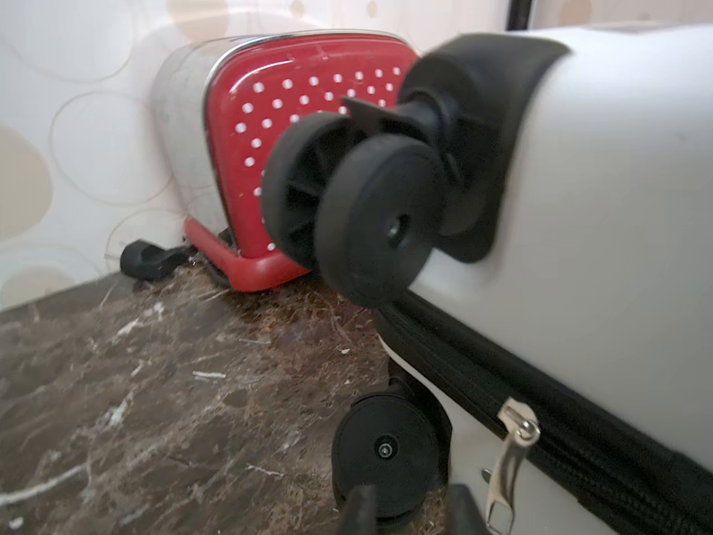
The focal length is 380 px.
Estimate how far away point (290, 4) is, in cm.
44.1
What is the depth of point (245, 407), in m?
0.27
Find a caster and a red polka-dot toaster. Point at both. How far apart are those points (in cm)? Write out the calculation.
Caster: pixel (387, 451), depth ≈ 20.0 cm
Red polka-dot toaster: pixel (234, 88), depth ≈ 28.2 cm
Difference in the image plane ≈ 25.2 cm
Depth difference = 28.2 - 20.0 = 8.2 cm
Straight-line distance = sqrt(difference in the image plane^2 + depth difference^2) = sqrt(25.2^2 + 8.2^2) = 26.5 cm
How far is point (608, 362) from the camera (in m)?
0.12
